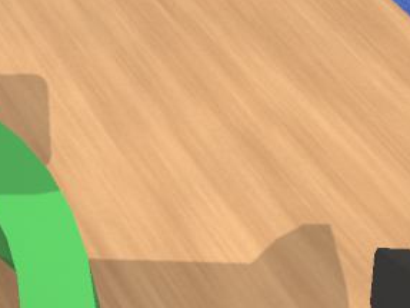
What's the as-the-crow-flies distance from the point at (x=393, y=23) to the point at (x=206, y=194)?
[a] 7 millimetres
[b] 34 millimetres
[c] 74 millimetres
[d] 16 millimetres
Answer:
c
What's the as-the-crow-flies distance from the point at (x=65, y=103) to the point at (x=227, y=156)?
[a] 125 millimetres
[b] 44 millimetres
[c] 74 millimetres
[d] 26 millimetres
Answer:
b
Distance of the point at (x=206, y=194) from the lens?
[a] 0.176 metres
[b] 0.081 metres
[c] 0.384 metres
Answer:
a
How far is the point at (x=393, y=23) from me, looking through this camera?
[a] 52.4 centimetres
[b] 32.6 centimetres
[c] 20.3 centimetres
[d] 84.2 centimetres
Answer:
c
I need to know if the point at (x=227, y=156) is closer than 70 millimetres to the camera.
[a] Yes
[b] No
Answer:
b
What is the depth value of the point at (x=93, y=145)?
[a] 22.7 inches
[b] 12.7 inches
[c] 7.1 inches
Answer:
c
